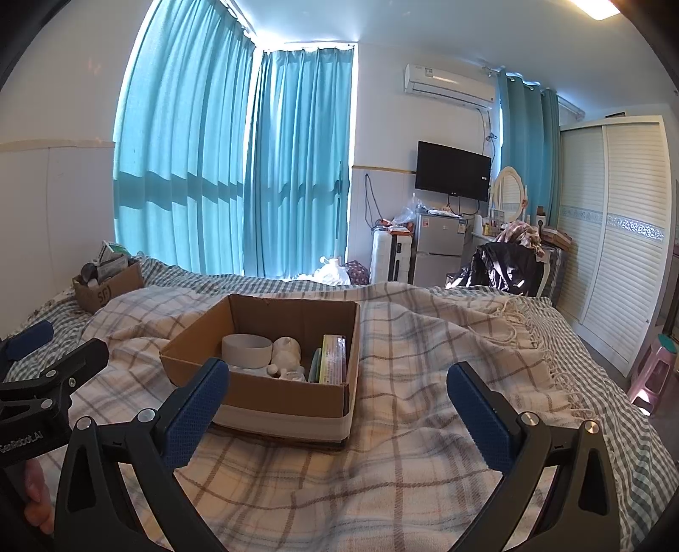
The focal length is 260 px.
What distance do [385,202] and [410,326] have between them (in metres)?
1.940

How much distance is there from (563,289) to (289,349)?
2.724 metres

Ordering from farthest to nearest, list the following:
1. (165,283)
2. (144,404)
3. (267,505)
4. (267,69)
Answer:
(267,69)
(165,283)
(144,404)
(267,505)

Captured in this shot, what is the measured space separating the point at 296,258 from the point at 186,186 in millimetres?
1349

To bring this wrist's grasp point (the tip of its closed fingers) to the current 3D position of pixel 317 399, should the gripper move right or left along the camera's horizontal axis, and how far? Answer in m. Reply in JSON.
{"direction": "left", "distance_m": 0.021}

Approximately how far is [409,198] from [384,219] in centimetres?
30.6

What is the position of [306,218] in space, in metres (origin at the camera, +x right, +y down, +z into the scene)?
(-0.300, -0.613, 2.349)

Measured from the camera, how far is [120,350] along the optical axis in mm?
298

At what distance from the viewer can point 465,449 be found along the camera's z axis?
178 millimetres

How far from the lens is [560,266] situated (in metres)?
1.804

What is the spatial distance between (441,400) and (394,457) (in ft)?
0.365

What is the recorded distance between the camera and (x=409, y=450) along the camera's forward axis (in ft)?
0.708

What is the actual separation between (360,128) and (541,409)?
2.344m

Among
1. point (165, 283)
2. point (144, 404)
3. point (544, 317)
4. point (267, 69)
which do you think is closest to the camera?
point (144, 404)

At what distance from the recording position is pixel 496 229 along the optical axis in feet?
6.508

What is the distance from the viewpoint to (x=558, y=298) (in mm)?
1929

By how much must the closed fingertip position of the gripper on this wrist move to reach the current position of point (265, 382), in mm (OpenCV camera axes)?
(-70, 54, 98)

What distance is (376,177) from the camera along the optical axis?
7.002 ft

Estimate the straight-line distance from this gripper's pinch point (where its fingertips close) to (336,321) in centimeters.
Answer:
27.1

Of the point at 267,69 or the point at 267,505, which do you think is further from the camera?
the point at 267,69

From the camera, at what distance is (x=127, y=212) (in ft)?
2.755

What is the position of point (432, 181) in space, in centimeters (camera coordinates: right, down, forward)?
(80.7, -89.8, 204.0)

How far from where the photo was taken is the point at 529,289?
1.126m

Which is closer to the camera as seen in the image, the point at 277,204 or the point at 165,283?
the point at 165,283

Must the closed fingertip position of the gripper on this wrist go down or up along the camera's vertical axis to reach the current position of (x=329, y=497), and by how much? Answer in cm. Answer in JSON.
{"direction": "down", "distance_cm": 14.5}

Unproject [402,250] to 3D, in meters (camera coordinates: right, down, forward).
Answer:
(0.467, -0.262, 1.902)

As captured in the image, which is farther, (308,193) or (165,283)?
(308,193)
